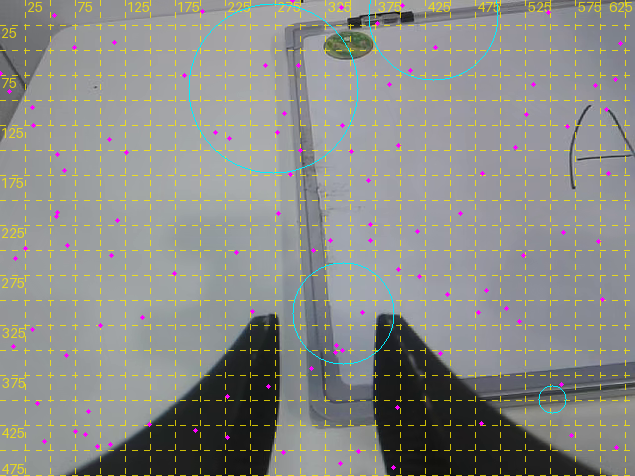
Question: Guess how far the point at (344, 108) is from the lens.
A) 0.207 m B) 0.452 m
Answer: B

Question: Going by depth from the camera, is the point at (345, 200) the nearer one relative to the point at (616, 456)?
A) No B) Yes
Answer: A

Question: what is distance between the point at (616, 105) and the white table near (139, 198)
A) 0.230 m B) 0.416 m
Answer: B

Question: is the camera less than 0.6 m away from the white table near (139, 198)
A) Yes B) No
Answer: A

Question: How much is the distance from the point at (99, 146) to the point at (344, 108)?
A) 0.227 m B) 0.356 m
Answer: A

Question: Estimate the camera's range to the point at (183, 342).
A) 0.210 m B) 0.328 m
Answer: B

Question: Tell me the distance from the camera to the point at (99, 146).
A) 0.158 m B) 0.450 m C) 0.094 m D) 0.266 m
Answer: B

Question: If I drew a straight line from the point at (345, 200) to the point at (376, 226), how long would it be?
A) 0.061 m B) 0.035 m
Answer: B

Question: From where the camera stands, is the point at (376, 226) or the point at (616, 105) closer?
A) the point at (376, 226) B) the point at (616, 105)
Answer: A

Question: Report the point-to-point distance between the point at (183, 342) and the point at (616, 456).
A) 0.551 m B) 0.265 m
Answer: B

